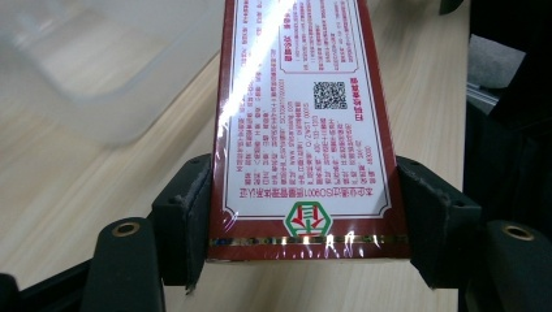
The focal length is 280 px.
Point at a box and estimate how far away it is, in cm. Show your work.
Pixel: (302, 130)
Opposite edges: (216, 130), (388, 130)
Apparent size = 388 - 216 = 172 px
True size: about 5.2 cm
Distance from the camera = focal length * true size / apparent size = 280 * 5.2 / 172 = 8.5 cm
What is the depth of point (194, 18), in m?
0.261
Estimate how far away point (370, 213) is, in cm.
7.7
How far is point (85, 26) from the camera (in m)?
0.234
